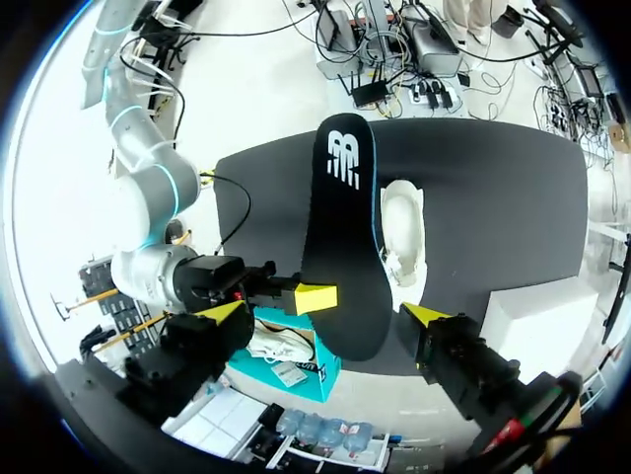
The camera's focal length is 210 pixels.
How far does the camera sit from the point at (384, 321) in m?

0.18 m

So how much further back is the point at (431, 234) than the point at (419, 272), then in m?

0.06 m

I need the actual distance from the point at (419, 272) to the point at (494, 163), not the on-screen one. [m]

0.30 m

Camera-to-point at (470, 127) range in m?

0.33 m

